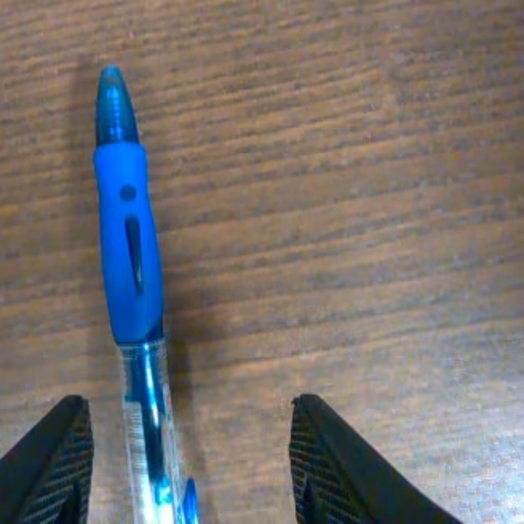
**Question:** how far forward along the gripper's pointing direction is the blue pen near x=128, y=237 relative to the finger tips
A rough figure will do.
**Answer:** The blue pen near x=128, y=237 is 0.02 m ahead.

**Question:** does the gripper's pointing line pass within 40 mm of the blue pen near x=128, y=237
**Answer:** yes

